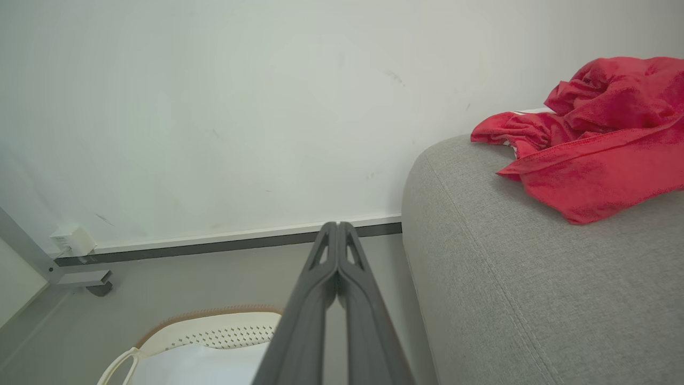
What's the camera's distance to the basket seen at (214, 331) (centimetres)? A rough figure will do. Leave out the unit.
49
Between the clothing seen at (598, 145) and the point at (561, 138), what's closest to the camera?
clothing seen at (598, 145)
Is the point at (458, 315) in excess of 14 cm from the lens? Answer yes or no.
yes
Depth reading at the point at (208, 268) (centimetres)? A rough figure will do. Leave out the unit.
78
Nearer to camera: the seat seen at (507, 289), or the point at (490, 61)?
seat seen at (507, 289)
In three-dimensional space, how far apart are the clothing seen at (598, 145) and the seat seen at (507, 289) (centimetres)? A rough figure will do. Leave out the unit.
16
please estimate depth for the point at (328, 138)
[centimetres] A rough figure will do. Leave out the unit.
62
